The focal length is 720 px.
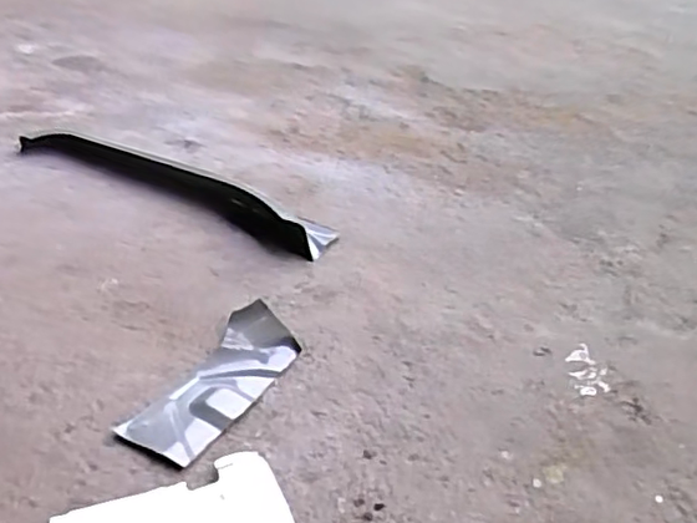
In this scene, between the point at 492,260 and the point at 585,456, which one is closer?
the point at 585,456

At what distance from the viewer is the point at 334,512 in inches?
33.01

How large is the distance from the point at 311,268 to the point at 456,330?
0.960 ft

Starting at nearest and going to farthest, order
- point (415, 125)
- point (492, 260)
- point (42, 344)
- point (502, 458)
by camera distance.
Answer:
1. point (502, 458)
2. point (42, 344)
3. point (492, 260)
4. point (415, 125)

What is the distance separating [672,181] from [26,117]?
166.3 centimetres

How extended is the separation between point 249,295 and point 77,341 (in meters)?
0.286

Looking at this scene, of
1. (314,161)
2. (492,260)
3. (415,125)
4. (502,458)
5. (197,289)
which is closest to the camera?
(502,458)

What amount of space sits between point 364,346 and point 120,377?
1.197 feet

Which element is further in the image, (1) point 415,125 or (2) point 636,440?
(1) point 415,125

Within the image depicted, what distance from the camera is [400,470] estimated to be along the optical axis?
35.68 inches

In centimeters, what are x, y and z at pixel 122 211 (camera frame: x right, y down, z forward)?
(-45.5, -10.2, 145.3)

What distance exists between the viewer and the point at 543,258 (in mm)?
1445

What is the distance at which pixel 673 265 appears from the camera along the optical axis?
56.83 inches

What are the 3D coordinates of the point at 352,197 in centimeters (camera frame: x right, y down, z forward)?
(1.0, -14.4, 161.9)

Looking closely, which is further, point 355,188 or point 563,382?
point 355,188

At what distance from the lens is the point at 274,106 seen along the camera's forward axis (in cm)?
206.7

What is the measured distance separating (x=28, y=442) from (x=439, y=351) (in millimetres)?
596

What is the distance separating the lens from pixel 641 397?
1.071m

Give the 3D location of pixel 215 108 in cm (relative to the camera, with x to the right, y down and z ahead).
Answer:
(-37.1, -42.6, 201.9)

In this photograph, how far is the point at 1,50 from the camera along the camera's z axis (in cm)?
231.6

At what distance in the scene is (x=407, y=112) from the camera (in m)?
2.145

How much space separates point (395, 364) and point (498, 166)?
91.8 centimetres

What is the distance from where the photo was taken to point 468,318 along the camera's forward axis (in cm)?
123.1
